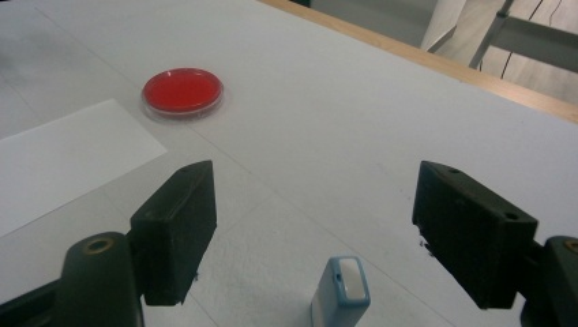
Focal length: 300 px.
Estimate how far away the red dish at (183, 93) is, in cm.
29.2
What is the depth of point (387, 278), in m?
0.189
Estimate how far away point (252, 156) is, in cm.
25.6
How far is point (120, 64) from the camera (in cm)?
34.9
